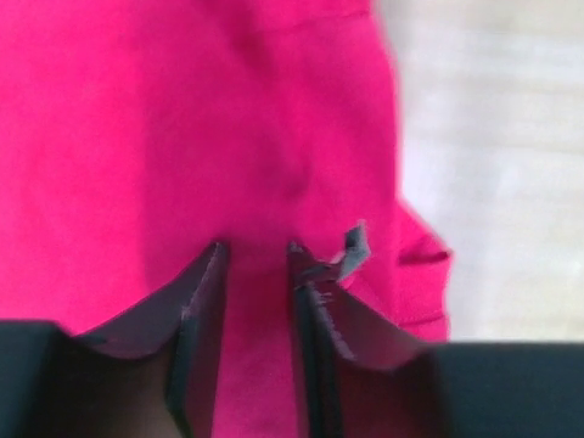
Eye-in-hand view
| pixel <458, 121> depth from viewpoint | 15.3 centimetres |
| depth at pixel <363, 268> | 15.4 centimetres |
| pixel <22, 175> distance to camera | 13.6 centimetres |
| spatial distance pixel <458, 121> to pixel <330, 256> | 5.9 centimetres |
| lens-to-pixel <56, 166> distance | 13.7 centimetres |
| 3D distance between pixel <247, 84> and pixel <207, 307> | 6.9 centimetres |
| proximity winner pixel <207, 307> vs pixel <247, 84> | pixel <207, 307> |
| true distance pixel <363, 268> to pixel <22, 175> | 10.8 centimetres |
